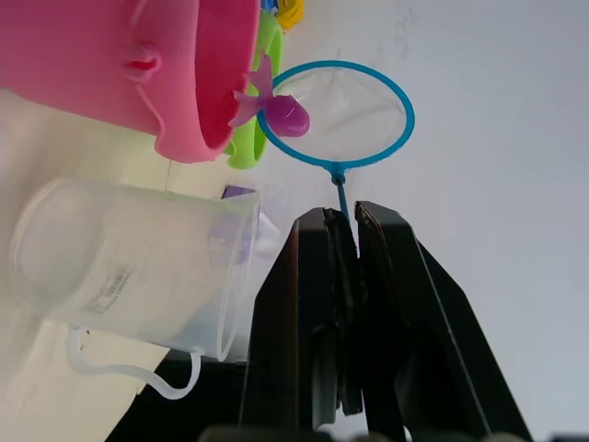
Does the camera see point (x=14, y=373) from a shorter distance than the magenta plastic fish at (x=284, y=115)? Reply YES or NO. NO
How far apart, point to point, are point (x=109, y=73) and the magenta plastic fish at (x=284, y=115)? Round it. Tell me briefly. Just about 3 inches.
How far away does point (x=109, y=73) sit from the point where this was shot? Round it. Tell me briefly. Roughly 4 inches from the viewpoint.
Give the depth of point (x=179, y=45) relative to the camera. Round it. Tell me briefly. Close to 4 inches.
